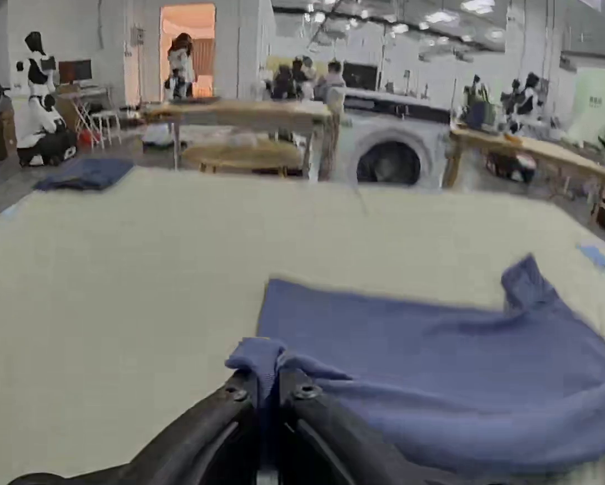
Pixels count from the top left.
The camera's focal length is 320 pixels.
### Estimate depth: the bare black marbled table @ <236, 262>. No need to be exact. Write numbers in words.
not visible

